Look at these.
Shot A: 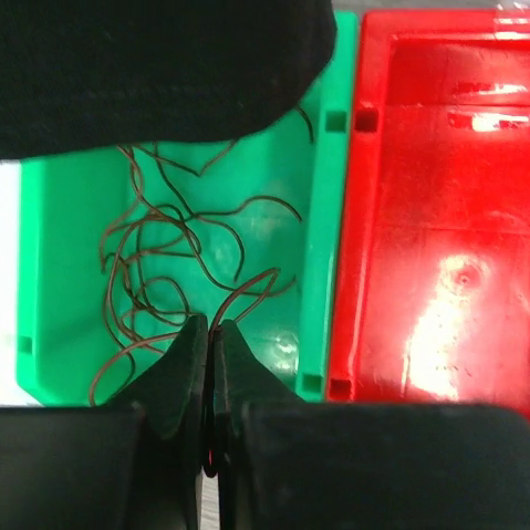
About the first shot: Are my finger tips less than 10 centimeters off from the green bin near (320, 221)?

Yes

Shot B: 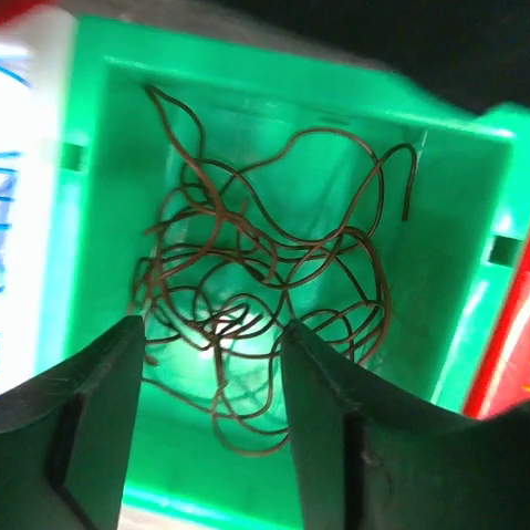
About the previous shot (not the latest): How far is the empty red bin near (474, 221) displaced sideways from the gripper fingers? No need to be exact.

12 centimeters to the right

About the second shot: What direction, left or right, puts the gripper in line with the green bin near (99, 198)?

Left

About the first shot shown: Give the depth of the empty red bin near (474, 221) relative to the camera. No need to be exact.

22 centimeters

